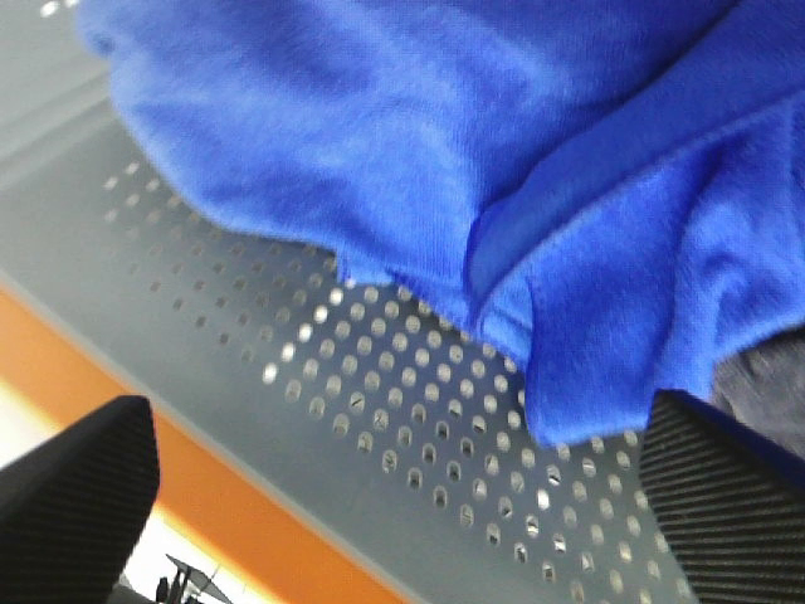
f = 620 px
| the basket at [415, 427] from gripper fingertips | 10.0 cm |
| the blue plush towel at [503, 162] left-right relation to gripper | right |
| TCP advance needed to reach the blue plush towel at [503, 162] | 9.2 cm |
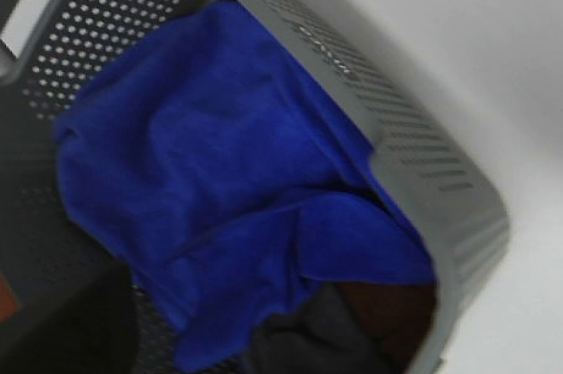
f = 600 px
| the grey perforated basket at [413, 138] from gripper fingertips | 25.4 cm |
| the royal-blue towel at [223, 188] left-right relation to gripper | left |
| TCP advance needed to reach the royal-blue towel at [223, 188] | 31.7 cm |
